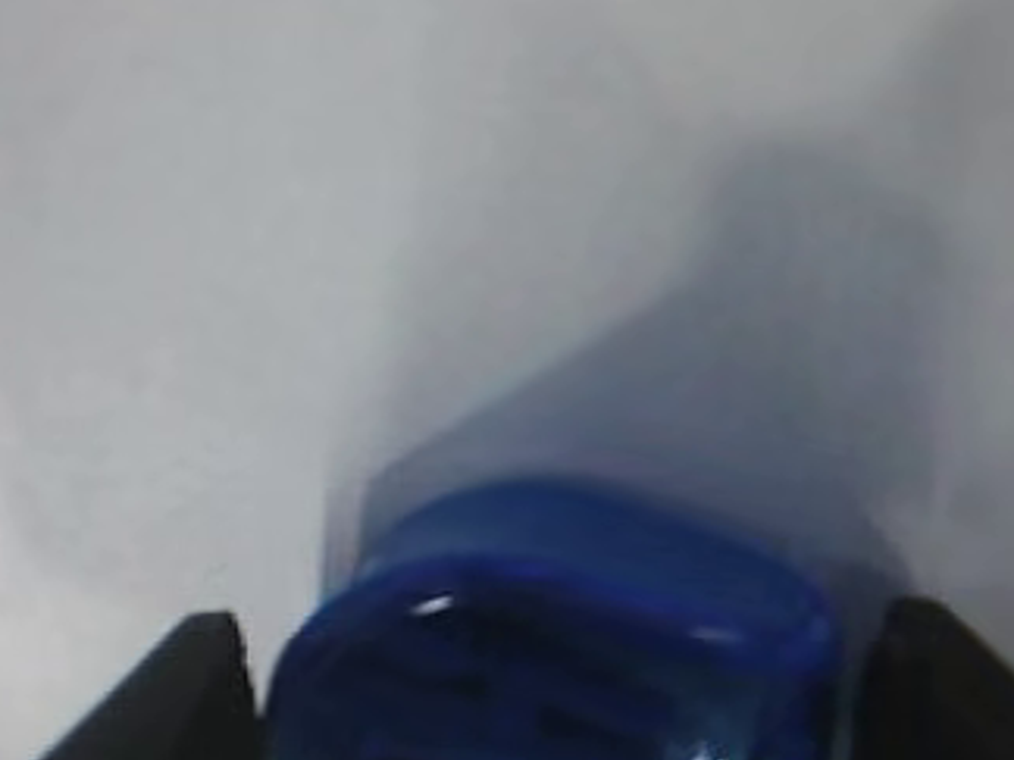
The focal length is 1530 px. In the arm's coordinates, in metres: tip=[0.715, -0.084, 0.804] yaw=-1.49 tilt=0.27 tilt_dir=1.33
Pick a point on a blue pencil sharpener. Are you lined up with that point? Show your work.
Blue pencil sharpener: pixel (549, 730)
Going straight down, the gripper lands at: (544, 650)
Gap right in the picture ≈ 0.003 m
Gap up in the picture ≈ 0.001 m
Picture right, in the arm's axes = (cos(yaw), sin(yaw)) = (cos(-1.49), sin(-1.49)) = (0.081, -0.997)
Picture up, in the arm's axes = (-sin(yaw), cos(yaw)) = (0.997, 0.081)
Move = gap right * picture right + gap up * picture up = 0.003 * (0.081, -0.997) + 0.001 * (0.997, 0.081) = (0.001, -0.003) m
Target = tip + move = (0.715, -0.084) + (0.001, -0.003) = (0.716, -0.087) m
Length of the move = sqrt(0.001^2 + (-0.003)^2) = 0.003 m
Lined up (within 0.02 m)? 0.003 < 0.02, so yes
